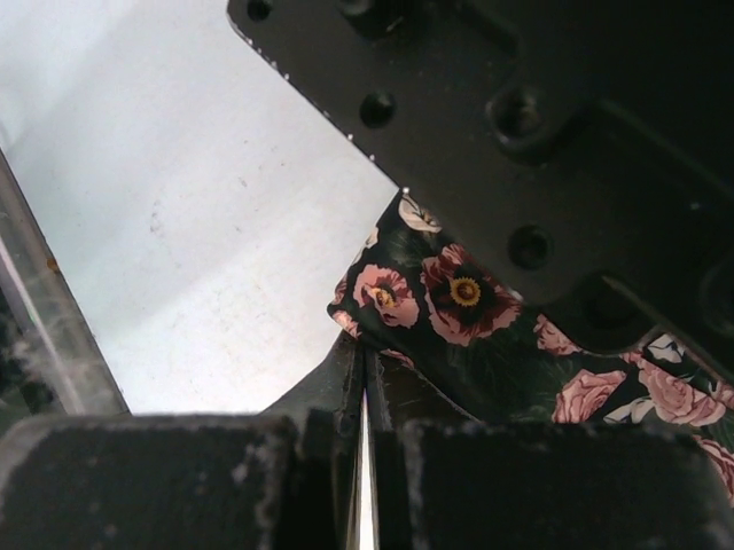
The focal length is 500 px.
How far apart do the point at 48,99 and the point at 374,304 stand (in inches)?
6.21

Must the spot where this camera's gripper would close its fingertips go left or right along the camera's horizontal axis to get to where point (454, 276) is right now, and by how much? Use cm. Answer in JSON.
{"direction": "right", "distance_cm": 2.2}

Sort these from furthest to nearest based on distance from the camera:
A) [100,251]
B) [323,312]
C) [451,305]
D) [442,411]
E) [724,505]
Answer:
[100,251] → [323,312] → [451,305] → [442,411] → [724,505]

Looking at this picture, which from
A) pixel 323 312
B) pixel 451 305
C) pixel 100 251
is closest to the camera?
pixel 451 305

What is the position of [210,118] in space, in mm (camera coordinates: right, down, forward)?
(-53, -53, 166)

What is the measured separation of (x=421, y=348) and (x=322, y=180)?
6.5 centimetres

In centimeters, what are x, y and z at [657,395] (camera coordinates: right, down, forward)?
(7.2, 3.0, 12.1)

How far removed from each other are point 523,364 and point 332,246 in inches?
2.63

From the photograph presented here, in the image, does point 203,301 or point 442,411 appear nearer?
point 442,411

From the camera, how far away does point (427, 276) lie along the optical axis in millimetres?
119

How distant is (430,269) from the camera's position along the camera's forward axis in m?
0.12

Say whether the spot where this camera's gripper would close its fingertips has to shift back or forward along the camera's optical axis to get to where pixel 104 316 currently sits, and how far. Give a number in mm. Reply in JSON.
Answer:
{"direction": "forward", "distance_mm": 31}

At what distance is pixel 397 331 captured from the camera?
0.12m

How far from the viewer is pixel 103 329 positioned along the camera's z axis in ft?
0.59

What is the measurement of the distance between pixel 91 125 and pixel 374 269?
0.13 m

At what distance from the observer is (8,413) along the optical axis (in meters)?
0.19

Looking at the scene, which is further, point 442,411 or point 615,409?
point 615,409

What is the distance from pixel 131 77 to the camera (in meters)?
0.17

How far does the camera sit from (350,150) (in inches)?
6.02

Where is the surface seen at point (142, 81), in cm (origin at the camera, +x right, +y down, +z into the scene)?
(-7.9, -6.8, 17.3)

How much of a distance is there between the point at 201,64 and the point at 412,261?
10.7 centimetres

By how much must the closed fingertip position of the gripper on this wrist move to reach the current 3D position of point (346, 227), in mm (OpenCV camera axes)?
(-5, -33, 4)

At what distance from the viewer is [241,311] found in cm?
16.5

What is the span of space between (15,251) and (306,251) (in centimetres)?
12.3

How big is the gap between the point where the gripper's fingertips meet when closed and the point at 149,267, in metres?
0.08

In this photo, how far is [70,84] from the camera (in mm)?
183
